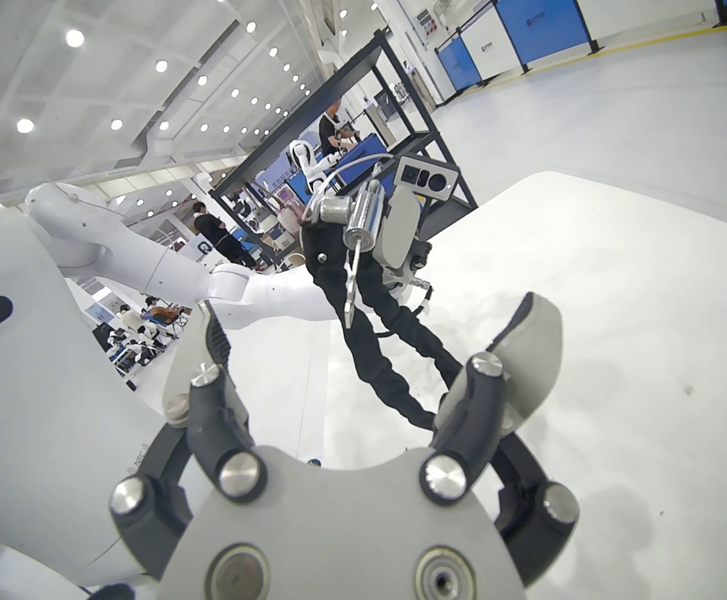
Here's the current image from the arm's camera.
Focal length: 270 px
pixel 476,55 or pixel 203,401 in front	Pixel 203,401.
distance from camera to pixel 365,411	16.7 in.
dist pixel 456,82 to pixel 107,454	280.8 in.
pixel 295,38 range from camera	218.6 in.
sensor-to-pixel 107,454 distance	11.6 in.
